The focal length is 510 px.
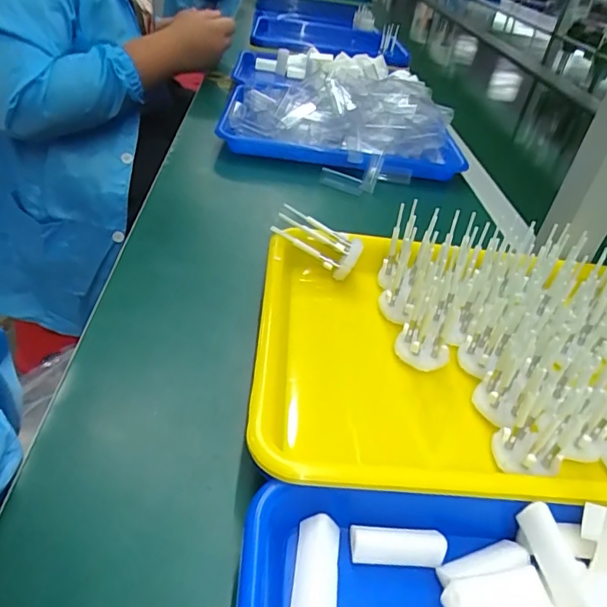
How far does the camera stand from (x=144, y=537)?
10.59 inches

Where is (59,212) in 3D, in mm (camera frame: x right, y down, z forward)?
(-431, -161, 897)

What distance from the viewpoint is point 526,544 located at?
0.259 meters

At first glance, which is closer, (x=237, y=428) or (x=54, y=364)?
(x=237, y=428)

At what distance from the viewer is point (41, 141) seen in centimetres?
84.1

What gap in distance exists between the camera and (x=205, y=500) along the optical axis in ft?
0.919

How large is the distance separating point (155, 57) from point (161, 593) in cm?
110.1

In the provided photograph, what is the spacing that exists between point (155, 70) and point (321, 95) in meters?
0.586

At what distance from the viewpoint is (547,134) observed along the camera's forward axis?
2073 millimetres

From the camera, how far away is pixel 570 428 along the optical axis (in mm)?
304

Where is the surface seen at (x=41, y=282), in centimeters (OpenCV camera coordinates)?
(-53.0, -4.2, 102.4)

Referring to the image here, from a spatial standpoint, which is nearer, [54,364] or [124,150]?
[54,364]

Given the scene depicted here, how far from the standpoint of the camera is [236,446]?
0.296 m

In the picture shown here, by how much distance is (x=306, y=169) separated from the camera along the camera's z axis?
646 mm

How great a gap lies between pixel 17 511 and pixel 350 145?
565 millimetres

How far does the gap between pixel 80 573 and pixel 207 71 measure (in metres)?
0.924

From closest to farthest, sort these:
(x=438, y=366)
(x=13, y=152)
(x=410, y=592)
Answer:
(x=410, y=592) < (x=438, y=366) < (x=13, y=152)

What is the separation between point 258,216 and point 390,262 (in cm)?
18.2

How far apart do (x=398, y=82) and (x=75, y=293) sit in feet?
2.362

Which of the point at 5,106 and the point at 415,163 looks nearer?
the point at 415,163

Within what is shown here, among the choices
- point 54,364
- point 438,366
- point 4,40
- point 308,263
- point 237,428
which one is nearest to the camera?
point 237,428

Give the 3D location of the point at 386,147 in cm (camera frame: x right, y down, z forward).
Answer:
(11.2, -21.0, 68.2)

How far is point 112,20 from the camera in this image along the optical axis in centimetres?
81.2
